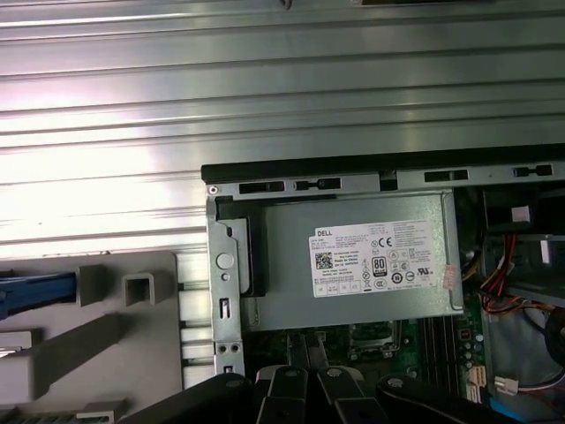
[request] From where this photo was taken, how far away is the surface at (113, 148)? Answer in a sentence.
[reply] It's about 37.7 cm away.
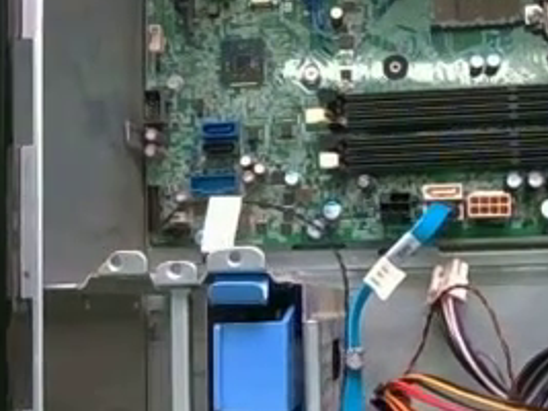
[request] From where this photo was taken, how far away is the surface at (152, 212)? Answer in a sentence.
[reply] It's about 38.5 cm away.
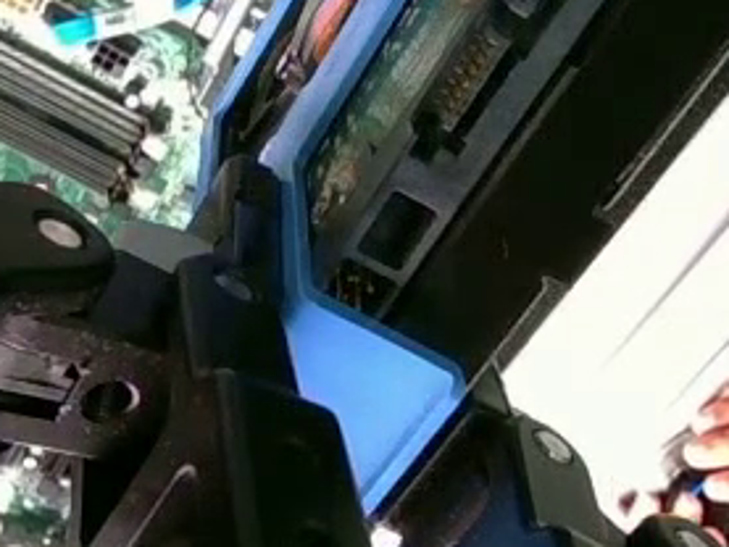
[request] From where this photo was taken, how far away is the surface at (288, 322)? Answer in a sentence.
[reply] It's about 12.5 cm away.
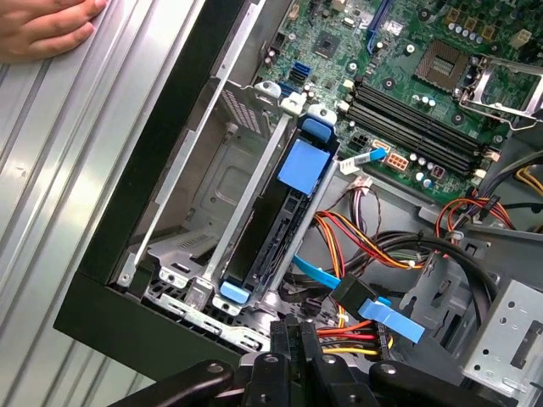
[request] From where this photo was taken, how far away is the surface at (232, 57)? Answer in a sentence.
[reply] It's about 18.1 cm away.
